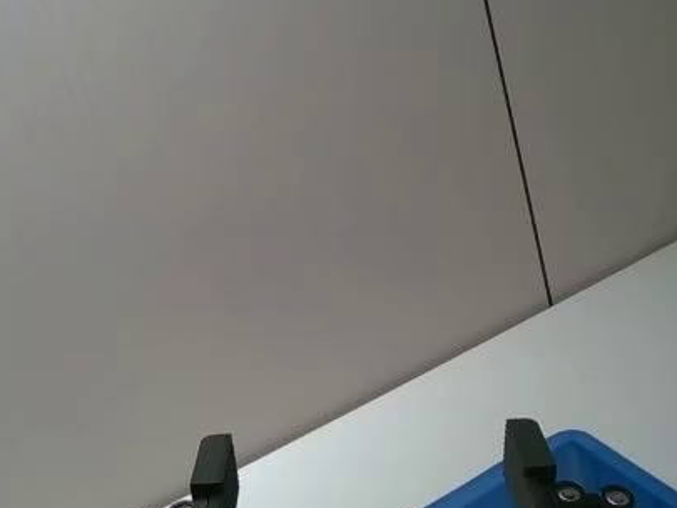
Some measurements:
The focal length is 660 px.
Depth check: is the point at <124, 131> in front of the point at <447, 256> from the camera's point of view?
[A] No
[B] Yes
B
What's the distance to the point at <211, 259> from the camera position?
[A] 544mm
[B] 293mm
A
From the camera, how far is the point at <639, 336>?
[A] 595mm
[B] 1027mm
[C] 345mm
A
How far is the point at <355, 109> from me, looking through this camera?
[A] 566mm
[B] 862mm
A
Range to the point at <435, 12>?
[A] 5792mm
[B] 1243mm
[C] 2684mm
[D] 576mm
D
If I'm looking through this camera, how far away is the point at <468, 45>?
[A] 596mm
[B] 393mm
A
Determine the distance from the point at <447, 256> to the point at <355, 109>.
[A] 40mm
[B] 65mm
[C] 105mm
[D] 170mm
D
